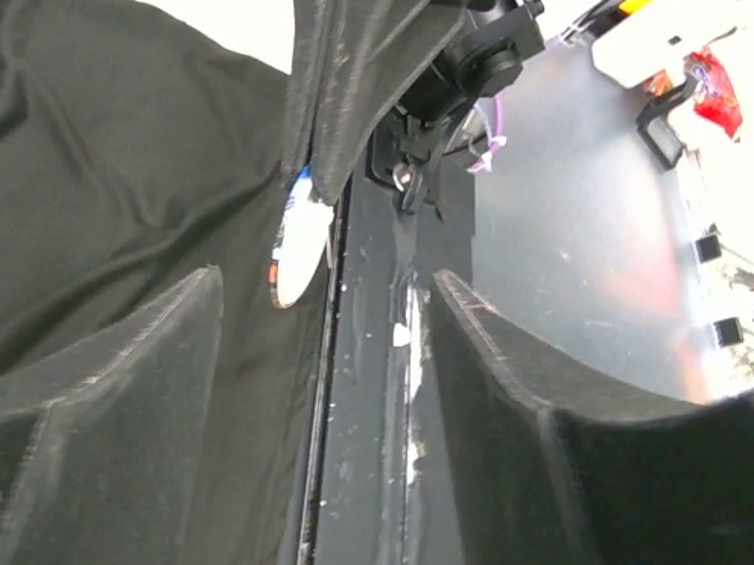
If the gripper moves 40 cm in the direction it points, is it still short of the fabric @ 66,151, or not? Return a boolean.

False

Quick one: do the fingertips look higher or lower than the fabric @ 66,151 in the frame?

Lower

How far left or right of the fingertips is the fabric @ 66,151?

Left: 15.6 cm

